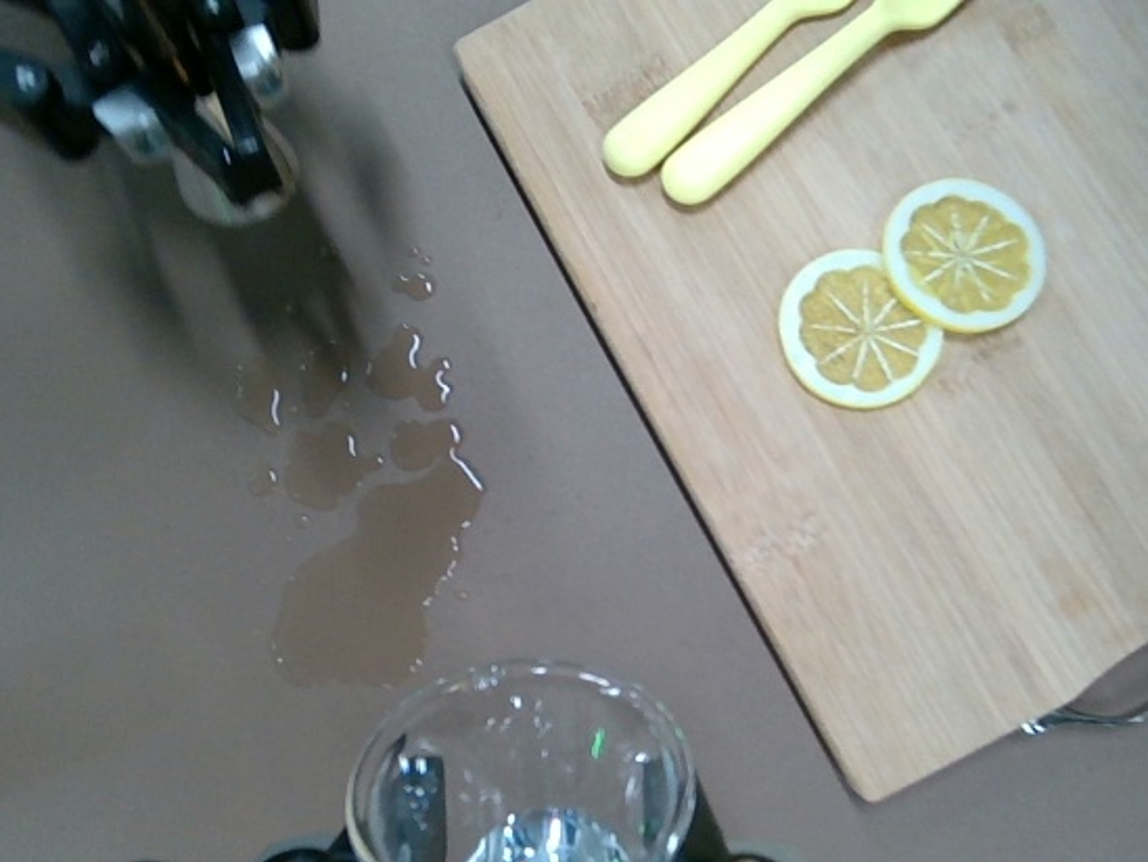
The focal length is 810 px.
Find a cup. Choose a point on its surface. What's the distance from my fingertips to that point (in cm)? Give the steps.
Where the fingertips would meet: at (550, 800), depth ≈ 16.4 cm
Cup: at (521, 796), depth ≈ 14.8 cm
Forward = object depth - fingertip depth = 14.8 - 16.4 = -1.6 cm
Right of the fingertips ≈ -0.4 cm
Down from the fingertips ≈ -0.7 cm
Distance = √(forward² + right² + down²) = √((-1.6)² + (-0.4)² + (-0.7)²) = 1.8 cm
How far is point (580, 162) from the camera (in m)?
0.308
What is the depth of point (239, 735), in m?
0.311
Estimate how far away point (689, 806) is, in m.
0.135
